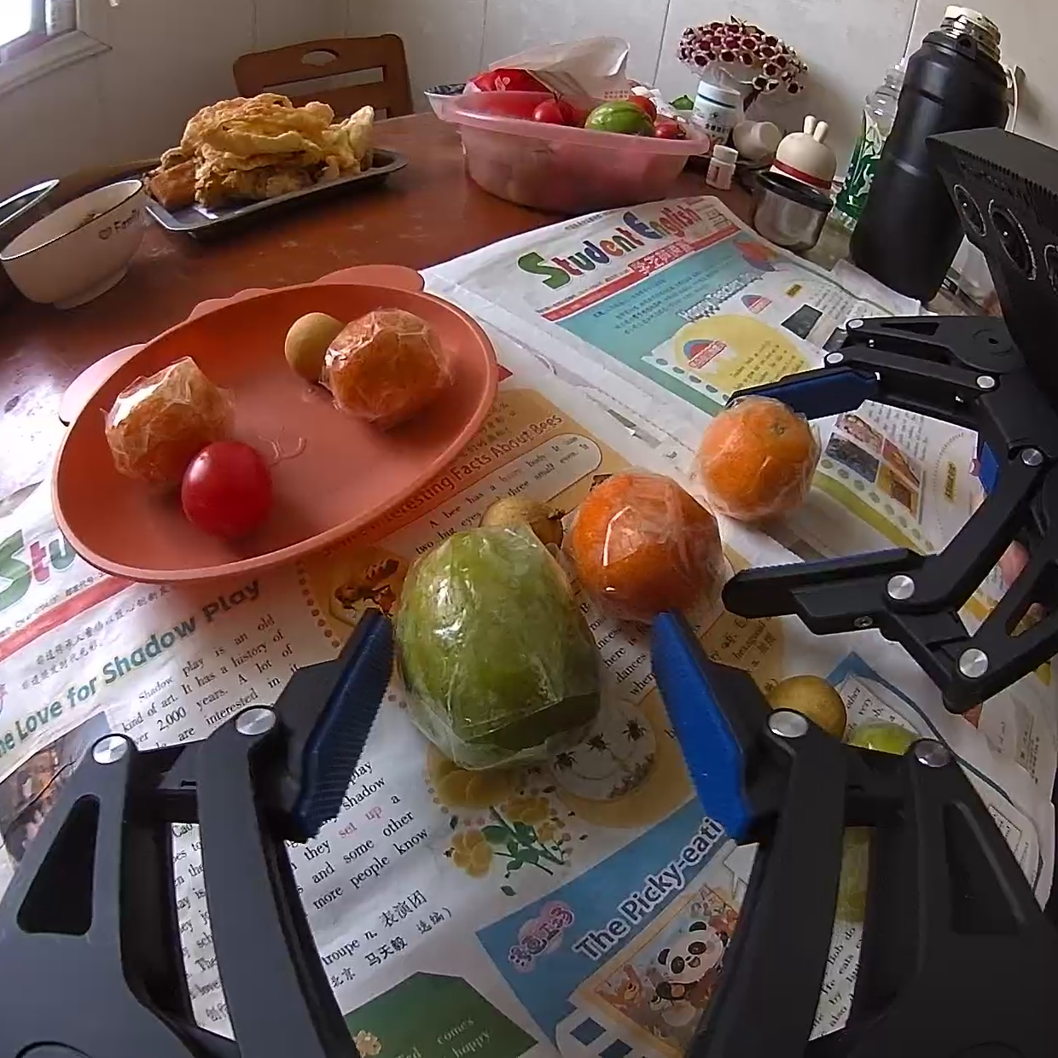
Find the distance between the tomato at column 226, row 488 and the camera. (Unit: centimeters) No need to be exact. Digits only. 13
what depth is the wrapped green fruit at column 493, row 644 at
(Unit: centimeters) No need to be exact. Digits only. 9
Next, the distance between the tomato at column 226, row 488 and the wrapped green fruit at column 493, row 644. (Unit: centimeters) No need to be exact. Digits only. 9
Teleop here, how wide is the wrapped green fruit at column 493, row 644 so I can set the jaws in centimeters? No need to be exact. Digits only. 4
